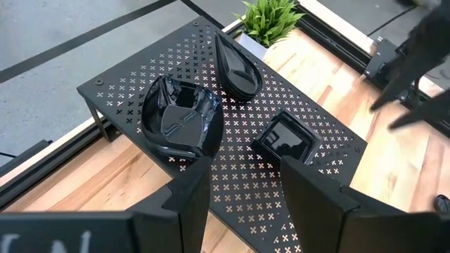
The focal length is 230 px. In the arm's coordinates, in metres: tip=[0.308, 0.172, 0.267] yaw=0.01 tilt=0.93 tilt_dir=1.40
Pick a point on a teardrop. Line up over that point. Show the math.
Teardrop: at (238, 67)
Going straight down, the gripper lands at: (204, 221)
Error right in the image ~ 0.028 m
Error up in the image ~ 0.178 m
Image right, in the arm's axes = (cos(yaw), sin(yaw)) = (cos(0.01), sin(0.01)) = (1.000, 0.010)
Image up, in the arm's axes = (-sin(yaw), cos(yaw)) = (-0.010, 1.000)
Move = error right * image right + error up * image up = 0.028 * (1.000, 0.010) + 0.178 * (-0.010, 1.000) = (0.026, 0.178) m
Target = tip + move = (0.308, 0.172) + (0.026, 0.178) = (0.334, 0.350) m
Distance to move = sqrt(0.026**2 + 0.178**2) = 0.180 m
Lined up before moving (within 0.02 m)? 0.180 >= 0.02, so no
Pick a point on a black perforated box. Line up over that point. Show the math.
Black perforated box: at (233, 178)
Going straight down, the gripper lands at: (204, 221)
Error right in the image ~ 0.028 m
Error up in the image ~ 0.045 m
Image right, in the arm's axes = (cos(yaw), sin(yaw)) = (cos(0.01), sin(0.01)) = (1.000, 0.010)
Image up, in the arm's axes = (-sin(yaw), cos(yaw)) = (-0.010, 1.000)
Move = error right * image right + error up * image up = 0.028 * (1.000, 0.010) + 0.045 * (-0.010, 1.000) = (0.028, 0.045) m
Target = tip + move = (0.308, 0.172) + (0.028, 0.045) = (0.336, 0.217) m
Distance to move = sqrt(0.028**2 + 0.045**2) = 0.053 m
Lined up before moving (within 0.02 m)? 0.053 >= 0.02, so no
